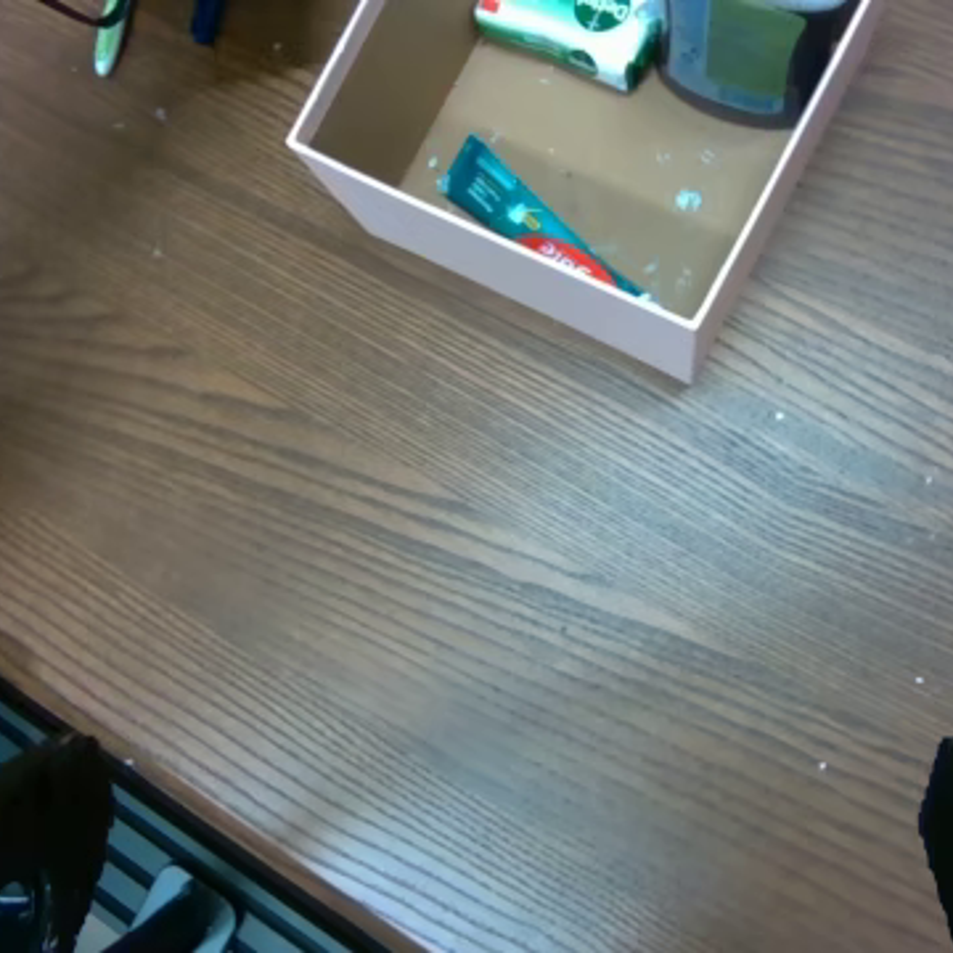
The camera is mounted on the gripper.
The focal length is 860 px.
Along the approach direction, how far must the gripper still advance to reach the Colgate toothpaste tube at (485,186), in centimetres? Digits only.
37.7
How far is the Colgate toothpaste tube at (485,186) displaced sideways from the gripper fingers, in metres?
0.011 left
